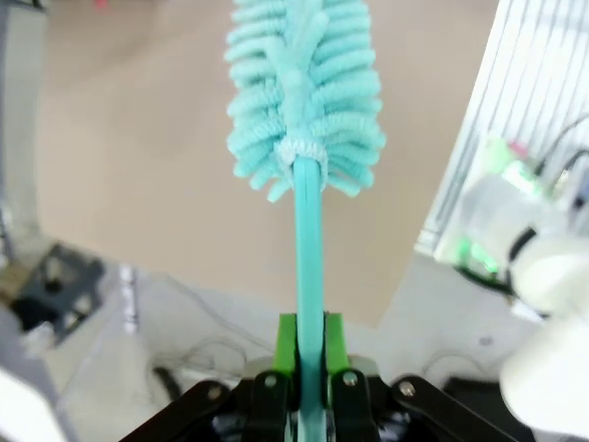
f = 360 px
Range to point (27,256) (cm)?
The camera is 173.9 cm from point (27,256).
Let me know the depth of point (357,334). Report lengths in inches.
Looks like 64.2 in.
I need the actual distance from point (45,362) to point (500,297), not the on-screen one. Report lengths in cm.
Looks like 298.2 cm.
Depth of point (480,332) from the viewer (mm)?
Close to 1563 mm.
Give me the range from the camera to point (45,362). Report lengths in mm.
About 2127 mm from the camera.
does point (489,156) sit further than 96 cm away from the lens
No.
